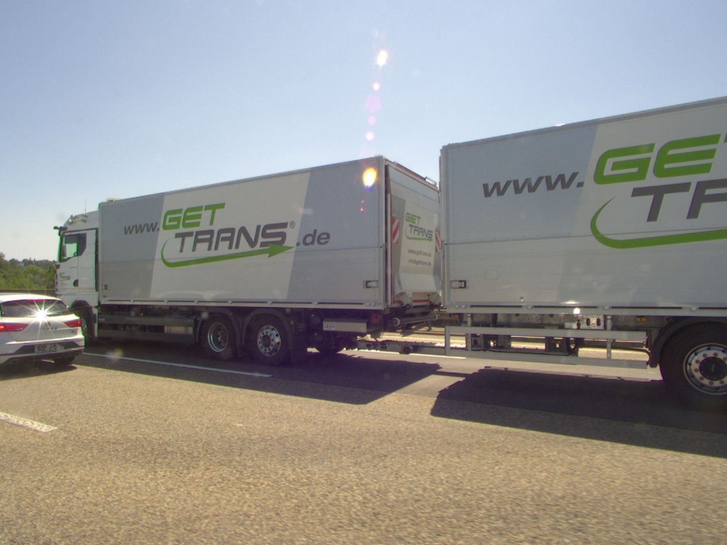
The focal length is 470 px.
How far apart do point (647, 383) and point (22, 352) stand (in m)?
10.5

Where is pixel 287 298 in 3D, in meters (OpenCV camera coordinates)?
(-1.45, 0.48, 8.78)

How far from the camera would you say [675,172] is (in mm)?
5882

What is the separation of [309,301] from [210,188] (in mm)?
3457

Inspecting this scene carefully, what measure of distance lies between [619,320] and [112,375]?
817 cm

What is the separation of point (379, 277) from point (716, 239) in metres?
4.48

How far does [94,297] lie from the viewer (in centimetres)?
1191

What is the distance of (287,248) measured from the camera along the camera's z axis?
347 inches

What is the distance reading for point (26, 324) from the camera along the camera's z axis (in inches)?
313

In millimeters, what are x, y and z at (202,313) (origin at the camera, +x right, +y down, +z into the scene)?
(-3849, 943, 10996)

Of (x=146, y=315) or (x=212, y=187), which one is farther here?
(x=146, y=315)

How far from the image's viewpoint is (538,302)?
686cm

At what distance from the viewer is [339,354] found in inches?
426

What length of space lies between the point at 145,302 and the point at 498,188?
8364mm

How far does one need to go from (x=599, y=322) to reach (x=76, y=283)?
12301 millimetres

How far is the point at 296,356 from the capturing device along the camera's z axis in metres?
8.77

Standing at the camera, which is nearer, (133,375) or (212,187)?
(133,375)

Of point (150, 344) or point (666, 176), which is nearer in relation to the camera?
point (666, 176)

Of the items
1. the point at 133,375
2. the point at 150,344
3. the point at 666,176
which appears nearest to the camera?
the point at 666,176

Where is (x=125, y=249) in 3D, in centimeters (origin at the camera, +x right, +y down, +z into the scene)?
(-585, -54, 1126)

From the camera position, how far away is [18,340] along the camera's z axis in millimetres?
7875

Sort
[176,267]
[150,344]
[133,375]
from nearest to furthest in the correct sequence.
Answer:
1. [133,375]
2. [176,267]
3. [150,344]

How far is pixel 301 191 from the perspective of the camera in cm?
870
